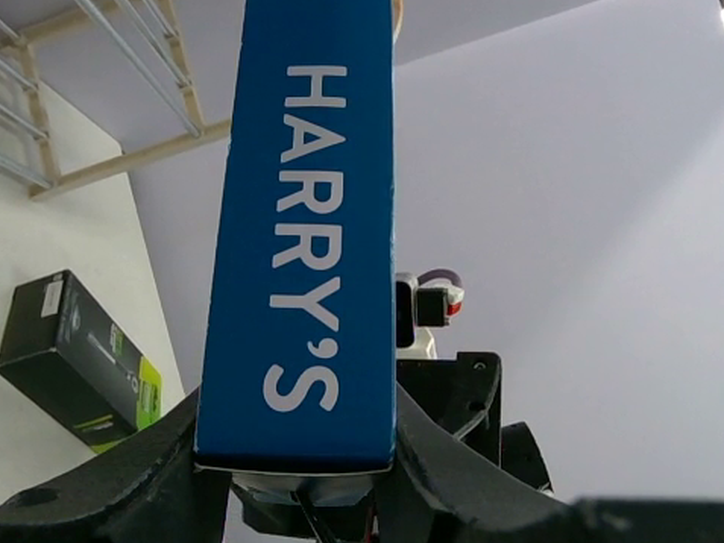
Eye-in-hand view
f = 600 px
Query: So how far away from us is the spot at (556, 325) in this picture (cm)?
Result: 89.1 centimetres.
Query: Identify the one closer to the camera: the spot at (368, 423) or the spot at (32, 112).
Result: The spot at (368, 423).
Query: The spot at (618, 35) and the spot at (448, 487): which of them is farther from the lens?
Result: The spot at (618, 35).
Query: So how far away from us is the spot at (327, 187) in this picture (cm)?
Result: 11.5 centimetres.
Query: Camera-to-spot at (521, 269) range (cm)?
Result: 90.8 centimetres.
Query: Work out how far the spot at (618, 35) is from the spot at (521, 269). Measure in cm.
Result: 39.3 centimetres.
